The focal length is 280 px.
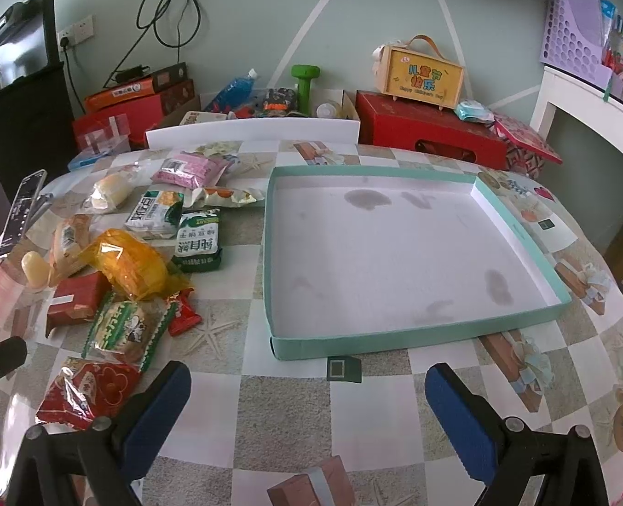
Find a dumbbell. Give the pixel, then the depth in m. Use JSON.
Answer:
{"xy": [305, 81], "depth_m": 0.632}

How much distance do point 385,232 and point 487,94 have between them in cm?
74.2

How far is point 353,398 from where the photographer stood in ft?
0.565

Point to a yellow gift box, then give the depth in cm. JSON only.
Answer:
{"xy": [423, 71], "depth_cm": 55.2}

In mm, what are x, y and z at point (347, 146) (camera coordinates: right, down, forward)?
(60, -176, 443)

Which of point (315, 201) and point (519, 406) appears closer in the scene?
point (519, 406)

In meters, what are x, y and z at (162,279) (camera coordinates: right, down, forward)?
(-0.121, 0.020, 0.207)

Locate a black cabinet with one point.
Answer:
(25,117)

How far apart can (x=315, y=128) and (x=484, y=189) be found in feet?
0.976

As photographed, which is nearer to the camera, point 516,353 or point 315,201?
point 516,353

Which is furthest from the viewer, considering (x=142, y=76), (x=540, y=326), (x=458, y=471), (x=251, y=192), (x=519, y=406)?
(x=142, y=76)

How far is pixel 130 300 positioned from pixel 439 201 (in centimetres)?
36.7

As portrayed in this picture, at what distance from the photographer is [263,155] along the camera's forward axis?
0.409 metres

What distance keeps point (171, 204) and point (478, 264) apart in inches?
13.40

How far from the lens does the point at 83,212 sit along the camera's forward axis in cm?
32.3

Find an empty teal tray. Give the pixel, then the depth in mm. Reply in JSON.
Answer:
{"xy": [393, 343], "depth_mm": 186}

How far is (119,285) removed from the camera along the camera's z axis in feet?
0.658

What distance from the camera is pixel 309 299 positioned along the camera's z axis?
0.229 m

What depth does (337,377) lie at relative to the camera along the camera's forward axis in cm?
18.3

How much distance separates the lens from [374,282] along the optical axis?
244mm

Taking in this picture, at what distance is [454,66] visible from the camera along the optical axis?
523 mm
